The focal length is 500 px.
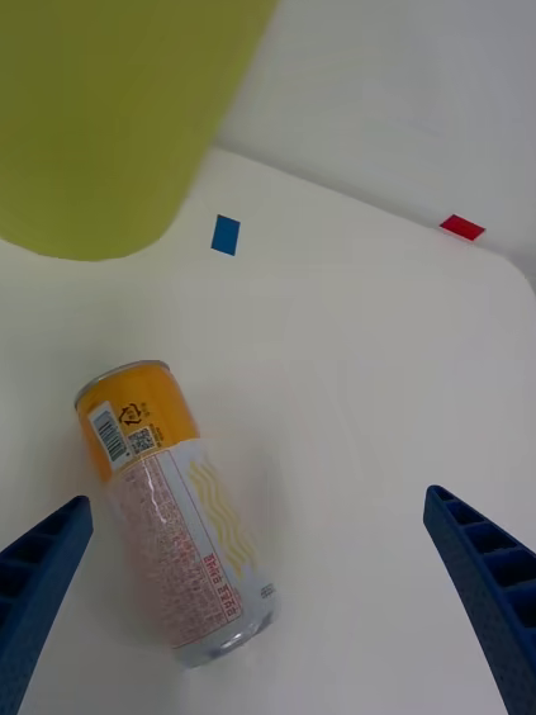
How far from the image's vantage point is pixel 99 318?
304 mm

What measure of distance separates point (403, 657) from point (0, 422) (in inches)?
9.93

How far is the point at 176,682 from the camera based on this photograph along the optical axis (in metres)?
0.226

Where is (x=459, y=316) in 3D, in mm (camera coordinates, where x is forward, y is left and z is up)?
(448, -171, 37)

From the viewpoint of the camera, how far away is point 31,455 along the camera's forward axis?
250mm

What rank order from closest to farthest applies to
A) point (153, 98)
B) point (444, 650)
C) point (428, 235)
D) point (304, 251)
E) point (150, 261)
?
point (153, 98), point (444, 650), point (150, 261), point (304, 251), point (428, 235)

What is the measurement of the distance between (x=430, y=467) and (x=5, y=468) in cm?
26.7

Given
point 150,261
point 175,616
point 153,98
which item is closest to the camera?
point 175,616

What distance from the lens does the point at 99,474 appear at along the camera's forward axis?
0.241 m

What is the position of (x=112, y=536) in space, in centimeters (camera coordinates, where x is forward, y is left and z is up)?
(24.6, 7.8, -9.0)

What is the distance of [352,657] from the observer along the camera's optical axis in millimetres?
263

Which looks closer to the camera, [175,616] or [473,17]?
[175,616]

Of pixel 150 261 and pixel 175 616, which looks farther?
pixel 150 261

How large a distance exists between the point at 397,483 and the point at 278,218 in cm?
23.1

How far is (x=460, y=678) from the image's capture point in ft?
0.920

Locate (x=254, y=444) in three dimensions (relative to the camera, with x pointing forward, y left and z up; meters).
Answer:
(0.303, 0.009, -0.053)

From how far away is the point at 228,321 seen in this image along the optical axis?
0.343 meters

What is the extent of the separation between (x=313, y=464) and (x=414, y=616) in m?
0.105

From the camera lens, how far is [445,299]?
45.2 cm

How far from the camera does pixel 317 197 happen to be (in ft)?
1.484

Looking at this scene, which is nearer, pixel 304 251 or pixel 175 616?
pixel 175 616

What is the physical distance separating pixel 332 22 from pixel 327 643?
1.321ft

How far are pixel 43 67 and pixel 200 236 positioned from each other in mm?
176
